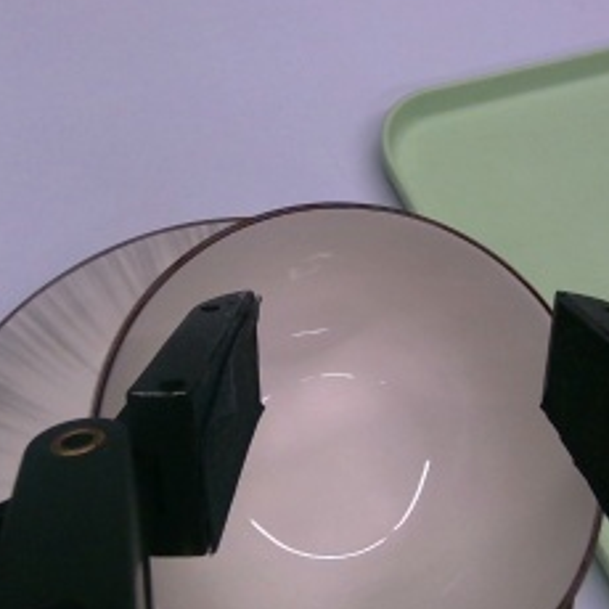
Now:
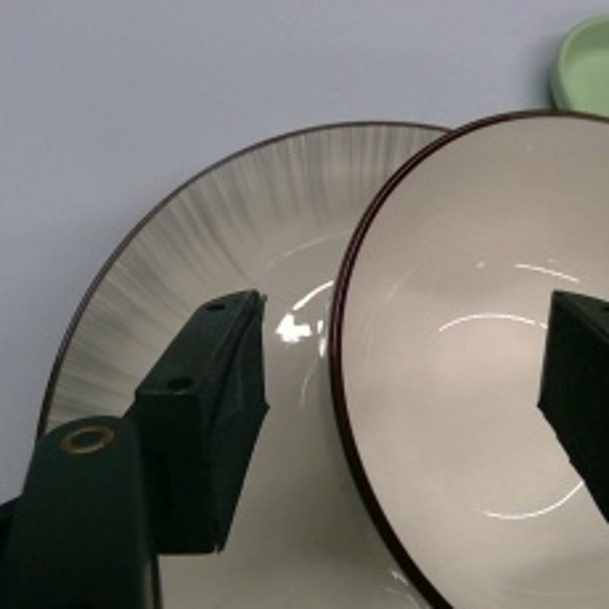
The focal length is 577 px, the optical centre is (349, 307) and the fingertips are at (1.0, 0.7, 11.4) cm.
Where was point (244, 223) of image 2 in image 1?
[91, 328]
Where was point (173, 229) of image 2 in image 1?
[16, 344]
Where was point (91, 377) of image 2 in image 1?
out of view
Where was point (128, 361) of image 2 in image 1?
out of view
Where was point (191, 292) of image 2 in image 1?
[45, 394]
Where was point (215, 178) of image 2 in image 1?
[51, 295]
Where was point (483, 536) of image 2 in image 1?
[308, 586]
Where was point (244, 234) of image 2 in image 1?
[93, 337]
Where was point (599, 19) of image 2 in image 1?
[418, 92]
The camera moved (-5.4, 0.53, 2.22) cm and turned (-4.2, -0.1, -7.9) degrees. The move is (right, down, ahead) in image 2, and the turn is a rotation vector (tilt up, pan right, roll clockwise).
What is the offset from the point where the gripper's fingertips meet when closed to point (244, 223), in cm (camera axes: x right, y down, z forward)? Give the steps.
In image 1: (91, 328)
Lens distortion: small
Corrected for the turn = (91, 328) rotated by (4.2, 0.1, 7.9) degrees = (94, 250)
Disparity in x = 94 - 244 = -150 px
Pixels from centre = 94 - 349 = -255 px
Depth = (focal length * move right - pixels from centre * move ahead) / disparity = (577 * (-5.4) - (-255) * 2.22) / (-150) = (-3115.8 - (-566.1)) / (-150) = -2549.7 / (-150) = 17.0 cm
Right of the camera = (x - centre x) * depth / focal length = (244 - 349) * 17.0 / 577 = -3.1 cm
Down from the camera = (y - centre y) * depth / focal length = (223 - 307) * 17.0 / 577 = -2.5 cm
Offset = (right, down, depth) - fingertips = (-3.1, -2.5, 17.0) - (1.0, 0.7, 11.4) = (-4.1, -3.2, 5.6) cm
Would closing now pinch that exact spot? no
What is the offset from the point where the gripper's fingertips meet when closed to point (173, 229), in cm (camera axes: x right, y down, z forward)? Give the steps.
In image 1: (16, 344)
Lens distortion: small
Corrected for the turn = (16, 344) rotated by (4.2, 0.1, 7.9) degrees = (18, 256)
Disparity in x = 18 - 173 = -155 px
Pixels from centre = 18 - 349 = -331 px
Depth = (focal length * move right - pixels from centre * move ahead) / disparity = (577 * (-5.4) - (-331) * 2.22) / (-155) = (-3115.8 - (-734.82)) / (-155) = -2380.98 / (-155) = 15.4 cm
Right of the camera = (x - centre x) * depth / focal length = (173 - 349) * 15.4 / 577 = -4.7 cm
Down from the camera = (y - centre y) * depth / focal length = (229 - 307) * 15.4 / 577 = -2.1 cm
Offset = (right, down, depth) - fingertips = (-4.7, -2.1, 15.4) - (1.0, 0.7, 11.4) = (-5.7, -2.8, 4.0) cm
Would closing now pinch that exact spot? no
